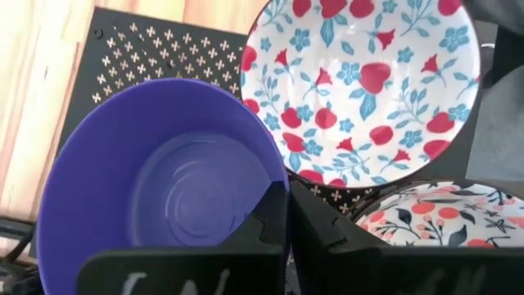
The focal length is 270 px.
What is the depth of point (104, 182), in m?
0.13
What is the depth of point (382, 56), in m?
0.16
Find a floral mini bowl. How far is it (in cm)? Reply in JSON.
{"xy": [361, 66], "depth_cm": 16.8}
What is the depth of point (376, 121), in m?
0.16
